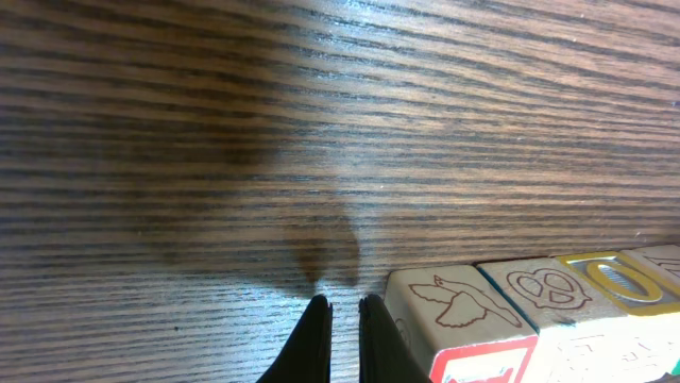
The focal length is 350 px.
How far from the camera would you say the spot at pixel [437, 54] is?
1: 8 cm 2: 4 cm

1

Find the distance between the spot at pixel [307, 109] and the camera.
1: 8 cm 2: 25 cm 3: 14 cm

1

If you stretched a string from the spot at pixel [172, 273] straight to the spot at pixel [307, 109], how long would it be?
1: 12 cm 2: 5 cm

2

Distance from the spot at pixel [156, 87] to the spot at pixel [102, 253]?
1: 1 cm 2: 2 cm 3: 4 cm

3

